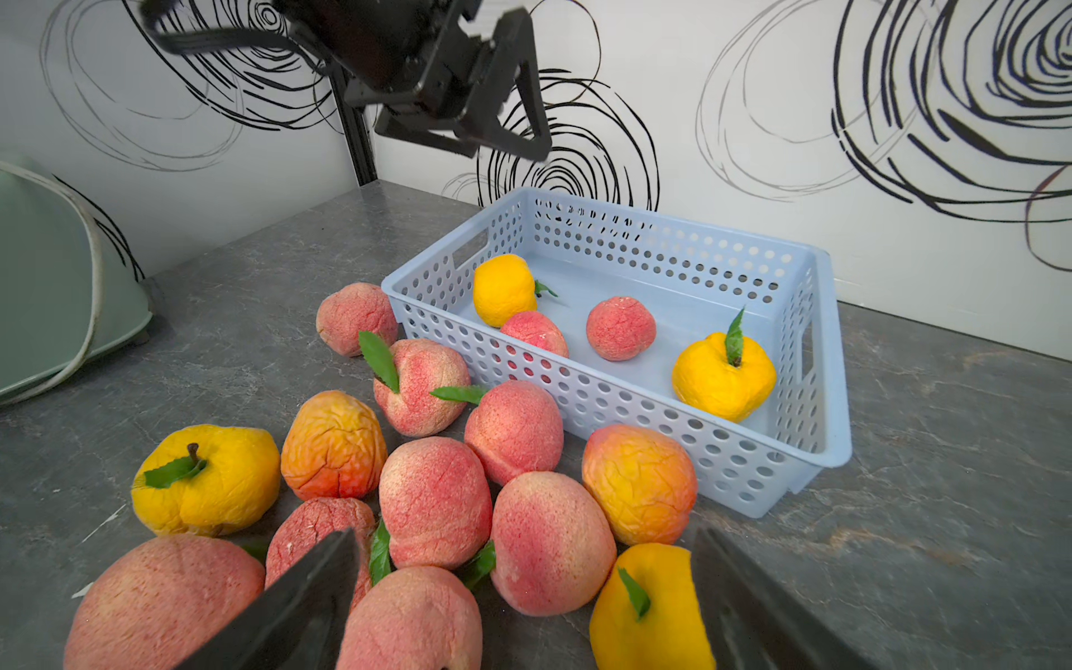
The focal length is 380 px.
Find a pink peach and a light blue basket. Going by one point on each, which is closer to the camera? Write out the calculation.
Pink peach: pixel (553, 538), depth: about 18.5 cm
Light blue basket: pixel (597, 249), depth: about 47.1 cm
Compare the depths: 18.5 < 47.1
Closer to the camera: pink peach
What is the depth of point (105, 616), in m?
0.164
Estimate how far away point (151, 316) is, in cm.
39.7
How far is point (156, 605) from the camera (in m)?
0.169
